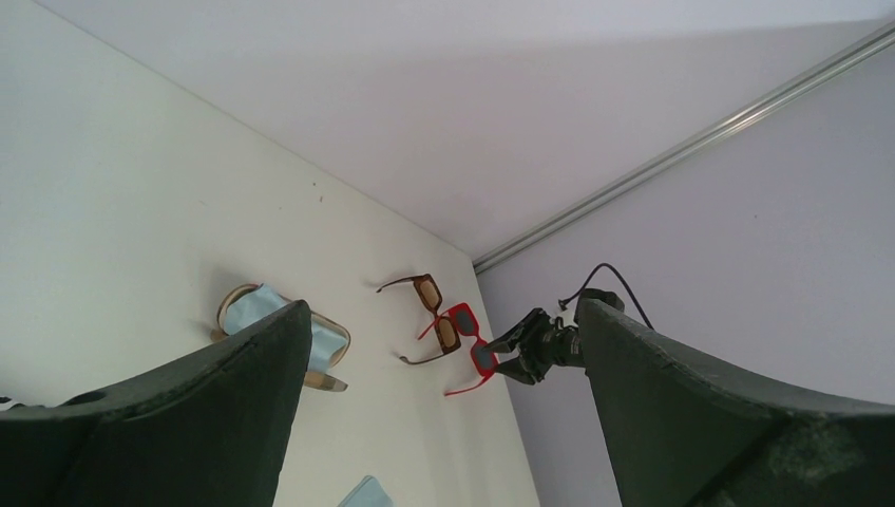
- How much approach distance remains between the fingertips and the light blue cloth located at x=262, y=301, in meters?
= 0.186
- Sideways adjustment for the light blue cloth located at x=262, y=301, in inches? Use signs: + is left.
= +7.7
